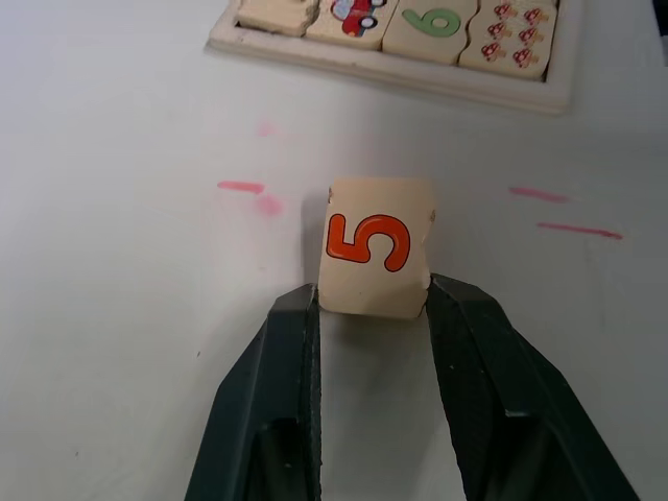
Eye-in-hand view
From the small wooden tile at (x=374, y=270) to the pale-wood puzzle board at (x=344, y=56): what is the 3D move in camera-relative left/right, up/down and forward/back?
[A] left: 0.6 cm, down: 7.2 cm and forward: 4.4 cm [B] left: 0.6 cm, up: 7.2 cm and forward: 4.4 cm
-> B
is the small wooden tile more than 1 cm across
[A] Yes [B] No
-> A
